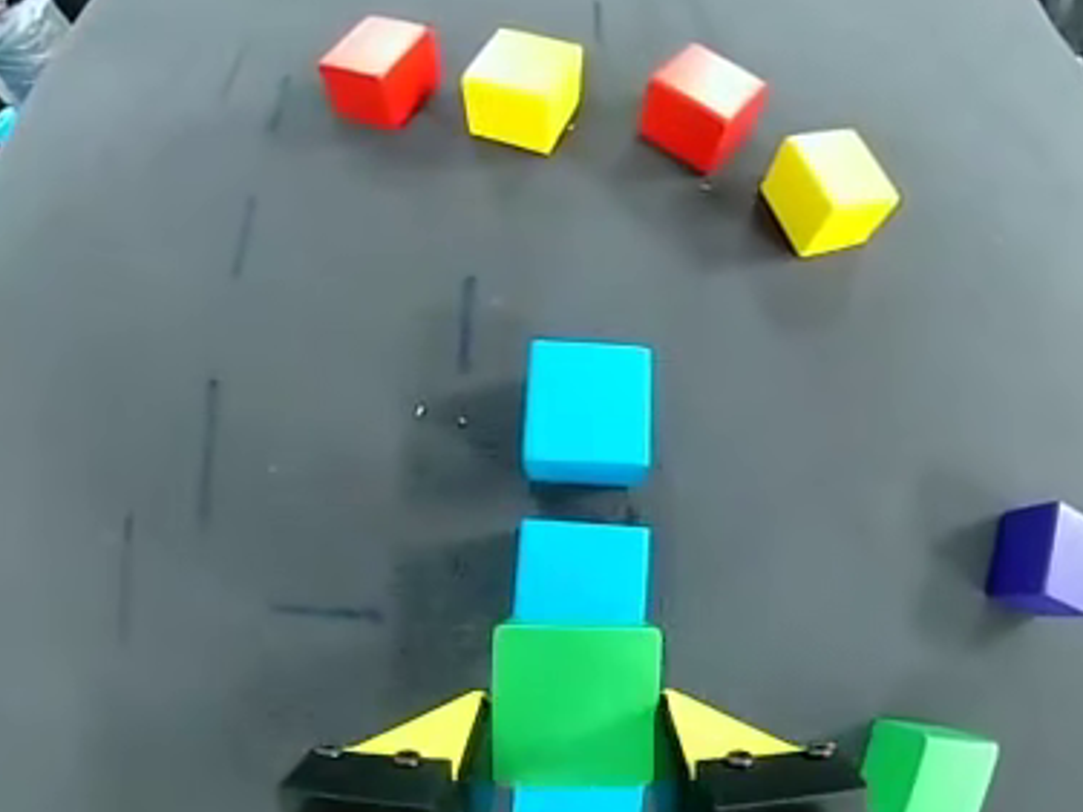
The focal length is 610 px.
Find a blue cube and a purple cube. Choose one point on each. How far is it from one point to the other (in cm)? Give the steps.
Blue cube: pixel (586, 387), depth ≈ 14.5 cm
Purple cube: pixel (1046, 545), depth ≈ 14.4 cm
Offset across the image ≈ 15.0 cm
Depth offset = 14.5 - 14.4 = 0.1 cm
Distance = √(offset across the image² + depth offset²) = √(15.0² + 0.1²) = 15.0 cm
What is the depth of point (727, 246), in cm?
18.6
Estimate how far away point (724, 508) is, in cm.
17.1
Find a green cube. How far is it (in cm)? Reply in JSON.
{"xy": [574, 686], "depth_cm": 9.7}
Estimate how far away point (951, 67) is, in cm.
21.5
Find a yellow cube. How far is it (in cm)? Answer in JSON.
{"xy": [522, 84], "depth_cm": 16.2}
